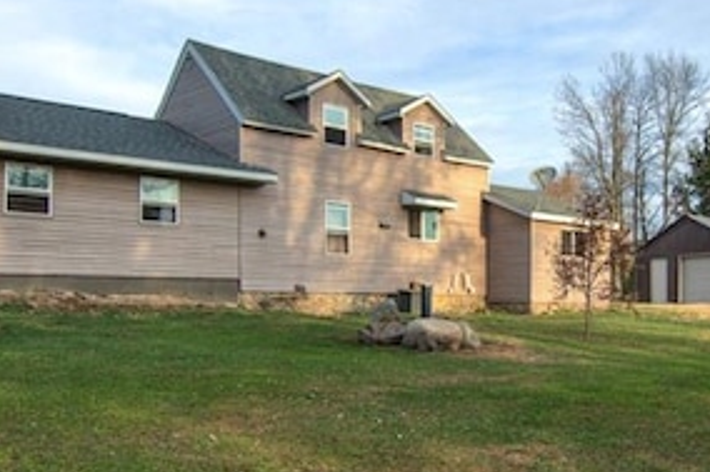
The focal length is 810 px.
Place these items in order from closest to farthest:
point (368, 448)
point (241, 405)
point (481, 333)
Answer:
1. point (368, 448)
2. point (241, 405)
3. point (481, 333)

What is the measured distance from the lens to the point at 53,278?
1815cm

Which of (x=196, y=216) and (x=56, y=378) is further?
(x=196, y=216)

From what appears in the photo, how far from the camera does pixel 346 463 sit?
598cm

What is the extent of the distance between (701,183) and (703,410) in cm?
3868

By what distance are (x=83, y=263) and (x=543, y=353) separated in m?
10.6

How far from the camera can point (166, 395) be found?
332 inches

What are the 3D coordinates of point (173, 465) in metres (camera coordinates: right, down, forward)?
(-1.23, 1.61, 5.91)

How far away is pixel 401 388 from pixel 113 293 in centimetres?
1123

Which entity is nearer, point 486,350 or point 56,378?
point 56,378

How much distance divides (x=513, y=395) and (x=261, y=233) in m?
13.2

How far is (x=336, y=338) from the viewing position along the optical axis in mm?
14064

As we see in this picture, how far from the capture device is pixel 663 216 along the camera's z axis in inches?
1794

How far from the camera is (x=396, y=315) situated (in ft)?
44.7

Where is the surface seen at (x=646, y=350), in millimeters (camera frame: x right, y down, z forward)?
(5033, 1990, 13280)

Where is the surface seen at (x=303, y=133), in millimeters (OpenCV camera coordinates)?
(-1207, -2628, 21860)

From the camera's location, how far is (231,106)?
21.2 metres

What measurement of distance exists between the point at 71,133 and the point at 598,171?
31.6m

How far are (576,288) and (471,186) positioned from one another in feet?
15.4

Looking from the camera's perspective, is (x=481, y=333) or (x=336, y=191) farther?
(x=336, y=191)

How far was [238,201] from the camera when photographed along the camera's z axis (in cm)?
2084

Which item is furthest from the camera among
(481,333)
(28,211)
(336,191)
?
(336,191)

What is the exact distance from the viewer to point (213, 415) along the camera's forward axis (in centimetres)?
756
